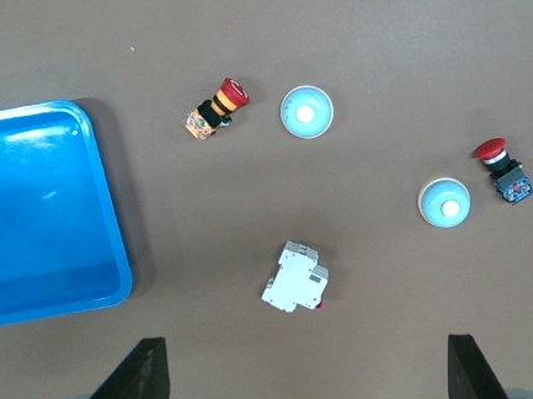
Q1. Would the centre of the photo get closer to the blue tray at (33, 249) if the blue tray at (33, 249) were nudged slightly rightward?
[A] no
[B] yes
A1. B

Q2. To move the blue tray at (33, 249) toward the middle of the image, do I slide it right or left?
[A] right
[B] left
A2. A

